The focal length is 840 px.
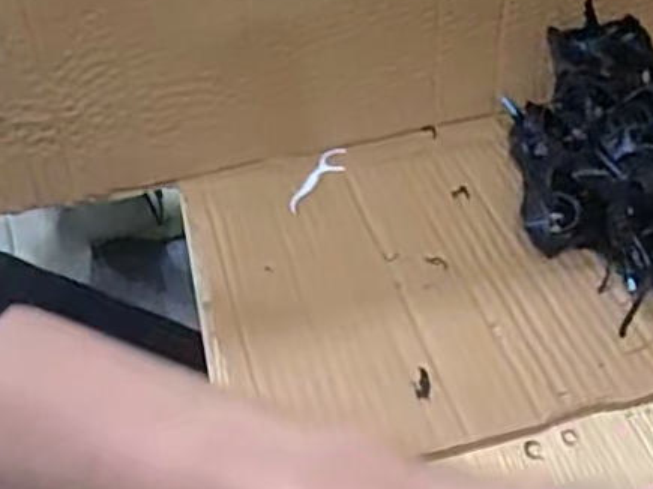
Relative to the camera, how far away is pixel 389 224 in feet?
1.613

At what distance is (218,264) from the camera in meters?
0.476

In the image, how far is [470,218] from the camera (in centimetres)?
50.2

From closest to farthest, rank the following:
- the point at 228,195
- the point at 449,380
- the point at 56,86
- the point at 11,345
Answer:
the point at 11,345 → the point at 449,380 → the point at 56,86 → the point at 228,195

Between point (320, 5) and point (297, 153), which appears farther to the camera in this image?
point (297, 153)

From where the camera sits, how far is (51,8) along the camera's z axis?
1.436 feet

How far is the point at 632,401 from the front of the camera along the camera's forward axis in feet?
1.368

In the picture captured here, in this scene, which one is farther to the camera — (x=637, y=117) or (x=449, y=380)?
(x=637, y=117)

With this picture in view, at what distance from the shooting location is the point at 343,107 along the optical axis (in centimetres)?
53.5

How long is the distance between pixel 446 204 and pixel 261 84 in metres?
0.134

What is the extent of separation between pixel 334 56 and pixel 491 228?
0.468 feet

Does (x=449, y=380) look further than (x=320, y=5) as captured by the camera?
No

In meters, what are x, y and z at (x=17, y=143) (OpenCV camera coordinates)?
(-0.180, -0.059, 0.484)

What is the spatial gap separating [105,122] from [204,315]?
0.135 meters

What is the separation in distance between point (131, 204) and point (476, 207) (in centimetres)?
21.5

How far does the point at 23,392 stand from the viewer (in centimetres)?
25.7

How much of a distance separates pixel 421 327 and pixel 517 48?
8.48 inches

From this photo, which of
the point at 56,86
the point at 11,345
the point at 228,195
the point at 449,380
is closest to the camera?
the point at 11,345

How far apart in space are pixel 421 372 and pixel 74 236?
24.3cm

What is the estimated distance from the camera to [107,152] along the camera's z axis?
19.79 inches

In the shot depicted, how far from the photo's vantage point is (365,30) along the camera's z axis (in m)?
0.509

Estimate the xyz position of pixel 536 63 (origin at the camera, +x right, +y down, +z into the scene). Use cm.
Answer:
(14.0, -12.1, 55.3)

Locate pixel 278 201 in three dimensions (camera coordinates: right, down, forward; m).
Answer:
(-0.029, -0.026, 0.507)
